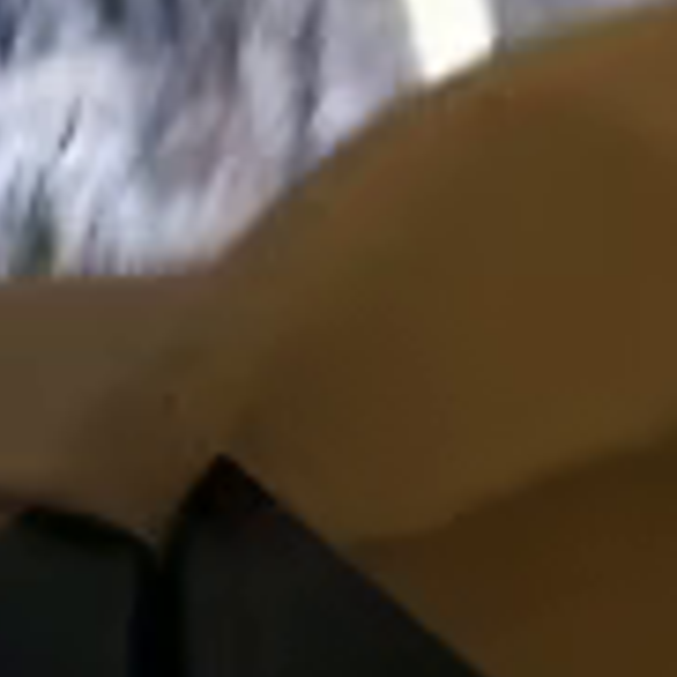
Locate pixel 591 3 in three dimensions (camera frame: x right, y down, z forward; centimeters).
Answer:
(6.2, -8.2, 44.3)

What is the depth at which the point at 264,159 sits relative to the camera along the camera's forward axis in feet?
1.23

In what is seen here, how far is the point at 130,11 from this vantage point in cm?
36.5

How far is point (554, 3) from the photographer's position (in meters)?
0.43

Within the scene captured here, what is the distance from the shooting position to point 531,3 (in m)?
0.43

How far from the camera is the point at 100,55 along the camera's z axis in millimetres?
358

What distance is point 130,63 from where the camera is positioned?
0.36m

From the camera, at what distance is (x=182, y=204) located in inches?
14.16

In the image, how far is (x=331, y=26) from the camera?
0.39m

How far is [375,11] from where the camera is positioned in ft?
1.32
